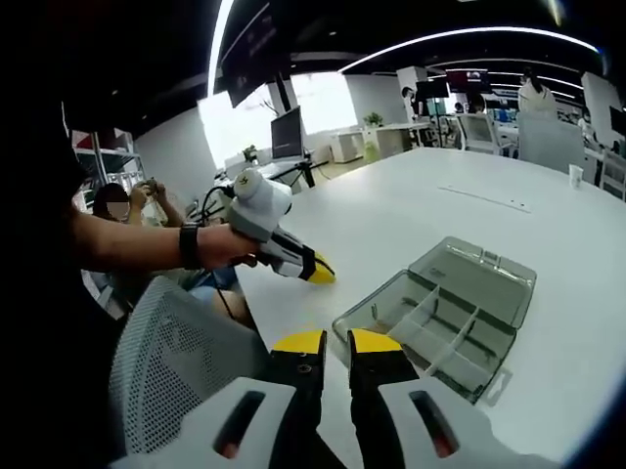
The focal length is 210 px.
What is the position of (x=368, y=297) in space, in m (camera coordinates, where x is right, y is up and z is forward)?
(0.046, -0.067, 0.227)

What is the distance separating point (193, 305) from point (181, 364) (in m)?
0.09

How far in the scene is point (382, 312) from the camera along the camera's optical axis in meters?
0.25

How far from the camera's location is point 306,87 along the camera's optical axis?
4254mm

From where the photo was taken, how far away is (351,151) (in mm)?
4806

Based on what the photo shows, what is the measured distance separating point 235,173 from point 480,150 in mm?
3020

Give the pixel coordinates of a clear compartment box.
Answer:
[440,318]

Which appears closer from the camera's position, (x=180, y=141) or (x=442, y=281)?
(x=442, y=281)

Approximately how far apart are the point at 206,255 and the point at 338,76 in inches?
243.77

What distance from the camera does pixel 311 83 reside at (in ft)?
13.94

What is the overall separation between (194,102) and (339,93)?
3.77 meters

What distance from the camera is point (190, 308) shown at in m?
0.20

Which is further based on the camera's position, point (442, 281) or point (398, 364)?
point (442, 281)

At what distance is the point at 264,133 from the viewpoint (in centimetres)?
413.4

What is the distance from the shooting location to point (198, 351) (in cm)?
16.7

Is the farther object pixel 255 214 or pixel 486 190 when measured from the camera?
pixel 486 190

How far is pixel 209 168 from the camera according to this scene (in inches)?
151.20

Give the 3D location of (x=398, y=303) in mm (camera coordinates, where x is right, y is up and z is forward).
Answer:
(93, -86, 255)
